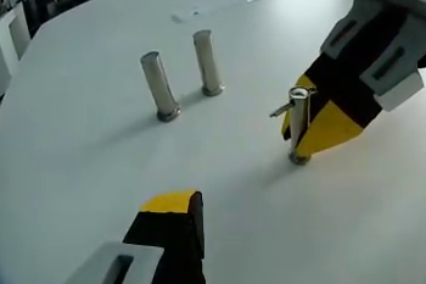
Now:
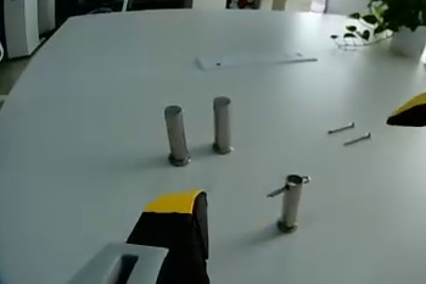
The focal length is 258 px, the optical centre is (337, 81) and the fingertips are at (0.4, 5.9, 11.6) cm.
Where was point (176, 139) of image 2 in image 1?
[160, 92]
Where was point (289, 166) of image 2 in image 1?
[289, 90]
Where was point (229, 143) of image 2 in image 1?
[219, 81]
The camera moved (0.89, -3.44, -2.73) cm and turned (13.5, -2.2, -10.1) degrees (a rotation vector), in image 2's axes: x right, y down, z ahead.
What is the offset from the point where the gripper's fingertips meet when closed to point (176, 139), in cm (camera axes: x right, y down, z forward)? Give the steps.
Same point in image 1: (160, 92)
Lens distortion: too large to triangulate
Depth ≈ 22.1 cm
Right of the camera ≈ -16.5 cm
Down from the camera ≈ 5.8 cm
Offset = (right, down, depth) - fingertips = (-16.5, 5.8, 22.1) - (0.4, 5.9, 11.6) = (-16.9, -0.1, 10.5) cm
Between the fingers? no
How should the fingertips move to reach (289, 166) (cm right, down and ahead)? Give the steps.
Same point in image 1: (289, 90)
Lens distortion: too large to triangulate
Depth ≈ 28.5 cm
Right of the camera ≈ -5.7 cm
Down from the camera ≈ 9.8 cm
Offset = (right, down, depth) - fingertips = (-5.7, 9.8, 28.5) - (0.4, 5.9, 11.6) = (-6.1, 3.9, 16.9) cm
Between the fingers? no
